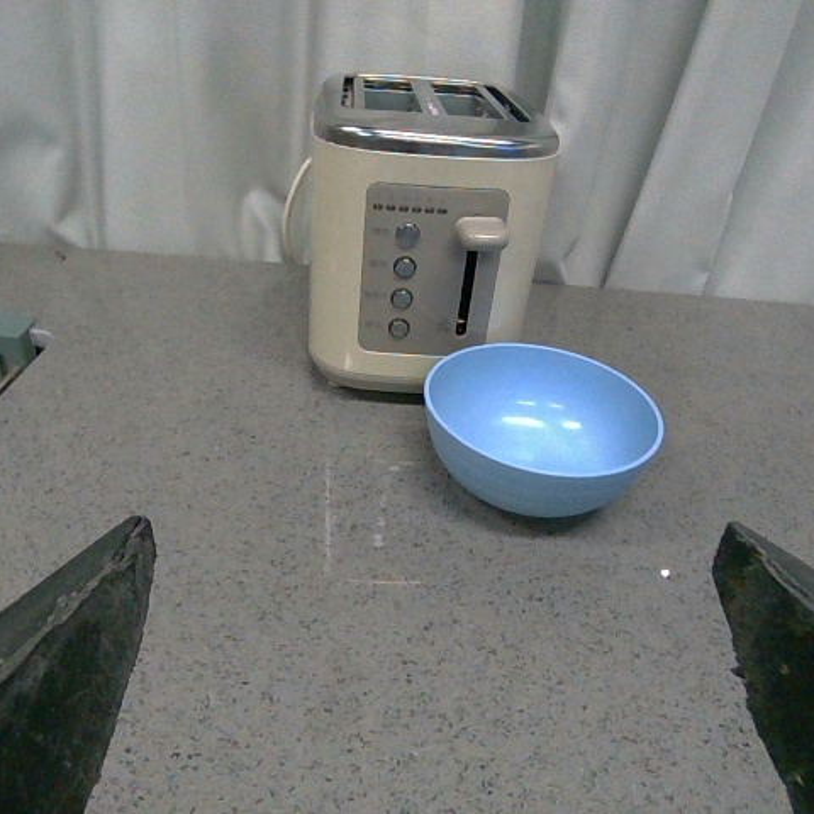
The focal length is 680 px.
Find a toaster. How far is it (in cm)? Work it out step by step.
Position in the image: (431, 168)
Opposite edges: (311, 229), (540, 238)
Size in pixels = sqrt((540 - 311)**2 + (238 - 229)**2) = 229 px
True size ~ 14.5 cm
Distance = focal length * true size / size in pixels = 680 * 14.5 / 229 = 43.1 cm
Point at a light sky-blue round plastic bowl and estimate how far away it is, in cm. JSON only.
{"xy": [541, 431], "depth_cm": 44.7}
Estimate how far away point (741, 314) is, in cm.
67.0
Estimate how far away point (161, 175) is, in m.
0.664
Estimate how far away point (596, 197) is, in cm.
65.9
